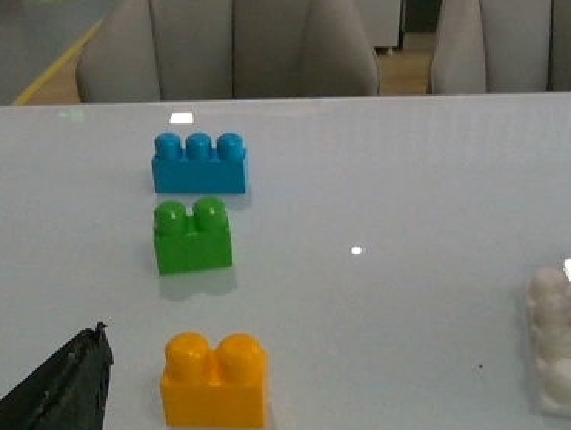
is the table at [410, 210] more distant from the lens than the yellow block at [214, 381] Yes
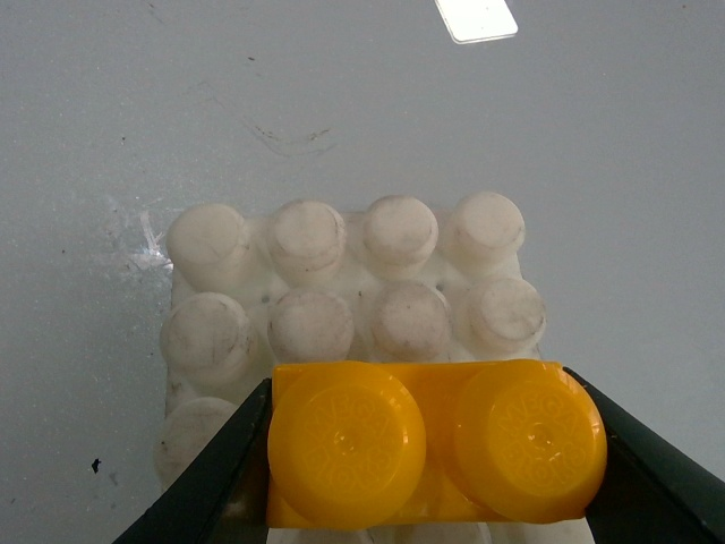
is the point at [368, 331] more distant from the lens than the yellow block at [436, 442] Yes
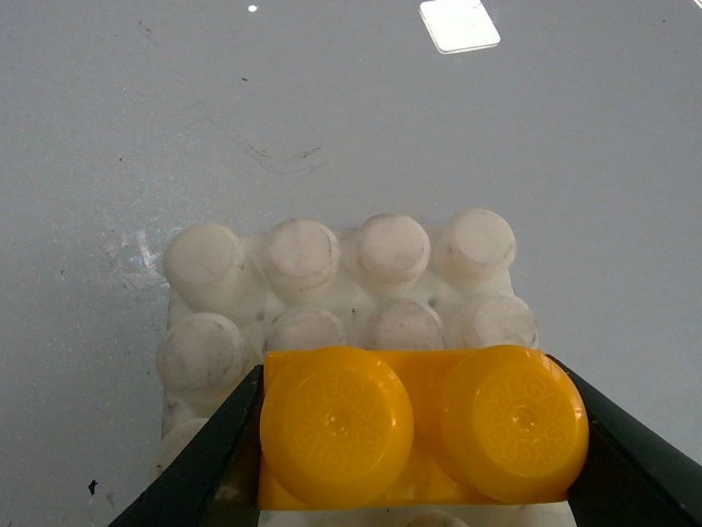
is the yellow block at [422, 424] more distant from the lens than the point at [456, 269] No
